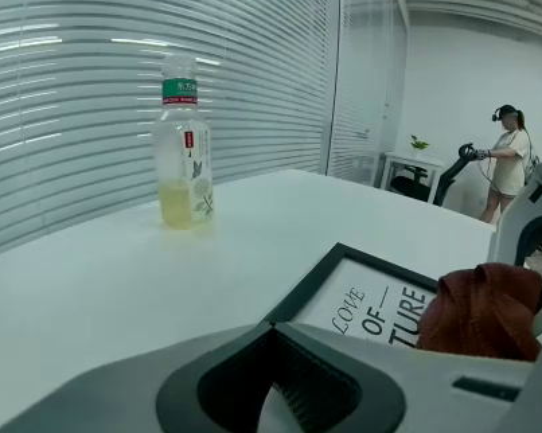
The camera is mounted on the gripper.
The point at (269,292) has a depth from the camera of 16 centimetres.
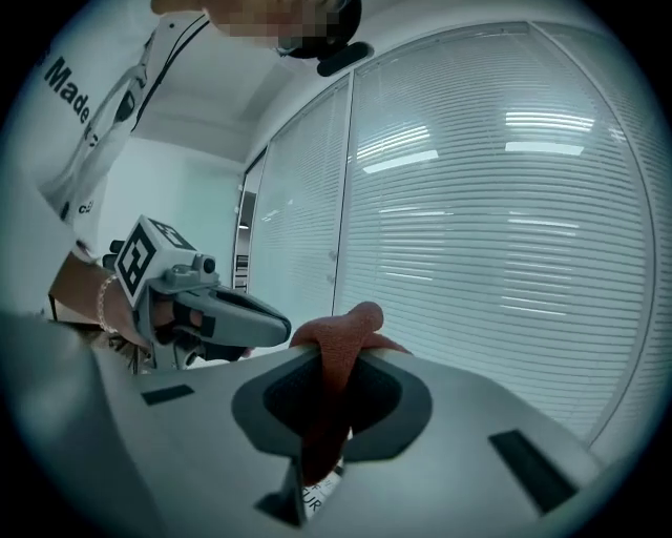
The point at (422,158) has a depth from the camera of 40 centimetres.
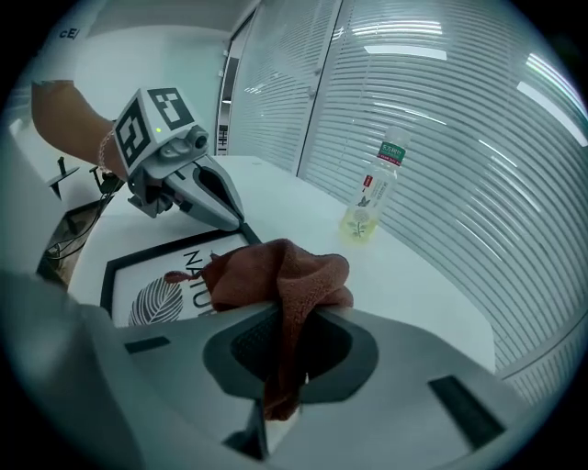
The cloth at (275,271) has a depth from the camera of 11 centimetres.
